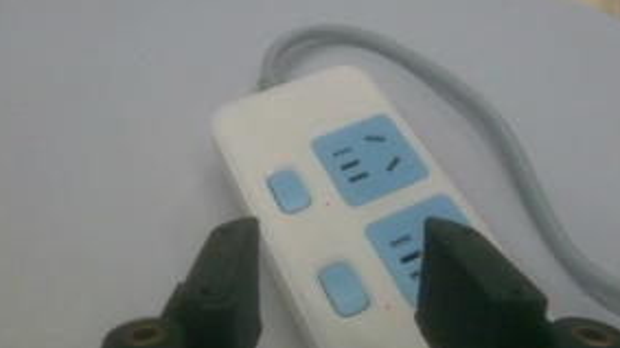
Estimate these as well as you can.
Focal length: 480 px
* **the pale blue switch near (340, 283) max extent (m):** 0.017
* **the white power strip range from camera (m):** 0.173
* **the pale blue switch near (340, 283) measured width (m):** 0.012
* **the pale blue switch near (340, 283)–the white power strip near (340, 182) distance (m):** 0.039
